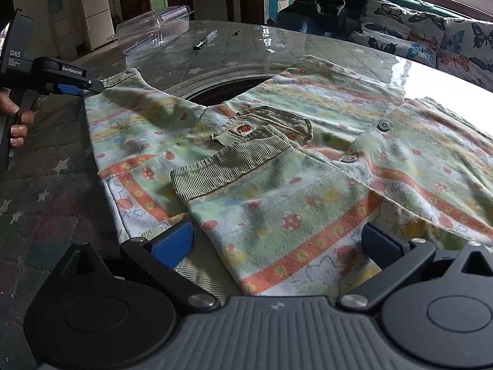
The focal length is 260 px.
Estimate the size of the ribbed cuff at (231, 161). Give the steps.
True span ≈ 10.0 cm
Opposite edges: (174, 190), (283, 135)
Apparent span = sqrt((283 - 174)^2 + (190 - 135)^2) = 122 px
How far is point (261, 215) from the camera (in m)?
0.15
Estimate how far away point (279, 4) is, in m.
3.08
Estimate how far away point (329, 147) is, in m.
0.23
